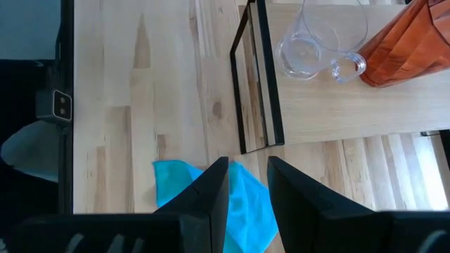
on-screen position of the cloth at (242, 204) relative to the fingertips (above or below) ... below
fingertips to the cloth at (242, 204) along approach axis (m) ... 0.219
